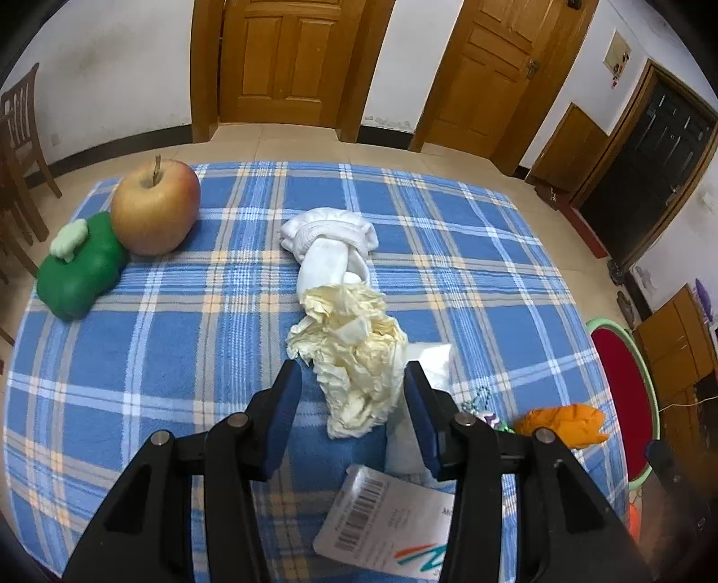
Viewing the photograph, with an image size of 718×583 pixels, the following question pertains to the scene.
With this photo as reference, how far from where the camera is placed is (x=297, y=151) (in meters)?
1.320

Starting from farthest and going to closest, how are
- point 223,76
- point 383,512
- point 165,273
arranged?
point 223,76
point 165,273
point 383,512

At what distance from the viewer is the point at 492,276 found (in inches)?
8.84

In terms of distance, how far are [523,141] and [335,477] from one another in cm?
235.6

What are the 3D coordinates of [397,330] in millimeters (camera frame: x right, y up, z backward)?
(19, -15, -123)

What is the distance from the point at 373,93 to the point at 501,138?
1.231 meters

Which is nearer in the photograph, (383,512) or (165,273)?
(383,512)

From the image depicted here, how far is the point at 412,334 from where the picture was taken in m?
0.173

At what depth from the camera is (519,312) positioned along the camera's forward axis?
0.208 m

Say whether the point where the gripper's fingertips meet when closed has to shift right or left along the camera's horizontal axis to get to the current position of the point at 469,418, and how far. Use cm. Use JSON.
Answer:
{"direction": "right", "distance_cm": 3.6}

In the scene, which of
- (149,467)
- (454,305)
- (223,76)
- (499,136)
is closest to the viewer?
(149,467)

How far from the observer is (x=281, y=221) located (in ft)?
0.677

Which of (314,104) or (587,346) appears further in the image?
(314,104)

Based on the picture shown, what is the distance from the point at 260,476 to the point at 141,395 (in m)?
0.105

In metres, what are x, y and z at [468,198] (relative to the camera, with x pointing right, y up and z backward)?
(0.134, 0.117, -0.296)

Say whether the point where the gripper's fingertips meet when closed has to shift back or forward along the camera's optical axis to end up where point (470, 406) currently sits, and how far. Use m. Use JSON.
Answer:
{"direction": "forward", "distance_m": 0.021}

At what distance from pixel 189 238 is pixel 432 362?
0.188 metres

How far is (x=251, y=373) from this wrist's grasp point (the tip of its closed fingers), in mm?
57

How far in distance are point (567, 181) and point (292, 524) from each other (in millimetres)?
2989

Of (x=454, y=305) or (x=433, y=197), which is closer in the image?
(x=454, y=305)

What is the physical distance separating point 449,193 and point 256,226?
21.7 centimetres

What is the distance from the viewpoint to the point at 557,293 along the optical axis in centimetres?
23.9

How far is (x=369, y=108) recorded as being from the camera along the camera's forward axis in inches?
52.17

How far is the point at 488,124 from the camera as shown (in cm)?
166.4

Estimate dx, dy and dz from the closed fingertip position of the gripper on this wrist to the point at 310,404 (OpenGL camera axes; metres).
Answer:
(-0.023, -0.022, -0.005)

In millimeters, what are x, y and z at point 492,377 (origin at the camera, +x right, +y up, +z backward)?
(93, -56, -166)

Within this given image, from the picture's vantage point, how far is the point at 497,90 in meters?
1.389
